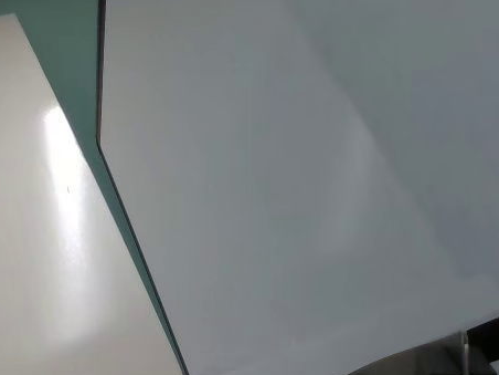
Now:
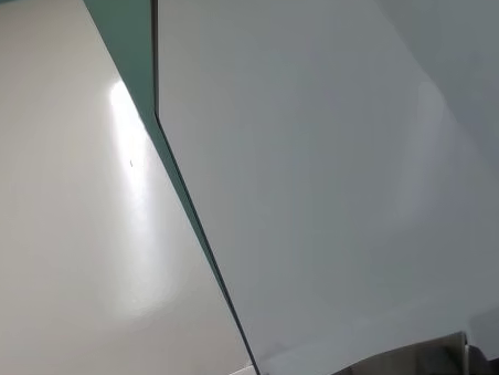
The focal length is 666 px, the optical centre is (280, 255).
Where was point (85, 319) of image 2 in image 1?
[18, 344]
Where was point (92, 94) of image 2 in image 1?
[28, 120]
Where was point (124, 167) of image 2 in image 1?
[60, 193]
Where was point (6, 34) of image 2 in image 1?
out of view
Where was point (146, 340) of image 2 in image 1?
[80, 364]
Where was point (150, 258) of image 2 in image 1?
[86, 283]
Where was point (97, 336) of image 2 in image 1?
[30, 361]
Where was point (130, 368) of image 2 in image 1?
out of view
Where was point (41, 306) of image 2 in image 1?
out of view
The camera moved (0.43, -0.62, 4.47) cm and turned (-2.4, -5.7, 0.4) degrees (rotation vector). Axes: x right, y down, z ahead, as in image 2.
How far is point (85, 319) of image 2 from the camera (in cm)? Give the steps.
Same point in image 1: (18, 344)
Lens distortion: small
Corrected for the turn = (18, 344) rotated by (2.4, 5.7, -0.4) degrees = (93, 315)
Parallax in x = 93 − 85 = 8 px, too small to triangulate
Depth ≈ 125.8 cm
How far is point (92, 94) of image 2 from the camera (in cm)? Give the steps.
Same point in image 1: (28, 120)
Lens distortion: small
Corrected for the turn = (28, 120) rotated by (2.4, 5.7, -0.4) degrees = (98, 97)
Parallax in x = 98 − 92 = 6 px, too small to triangulate
Depth ≈ 152.5 cm
